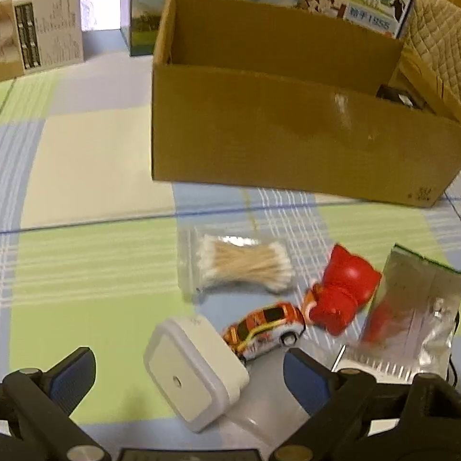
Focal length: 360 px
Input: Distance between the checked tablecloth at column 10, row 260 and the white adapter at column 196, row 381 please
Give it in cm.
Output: 19.3 centimeters
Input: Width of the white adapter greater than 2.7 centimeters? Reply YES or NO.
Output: YES
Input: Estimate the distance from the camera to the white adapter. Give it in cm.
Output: 18.9 centimeters
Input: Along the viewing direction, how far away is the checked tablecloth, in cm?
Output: 27.7 centimeters
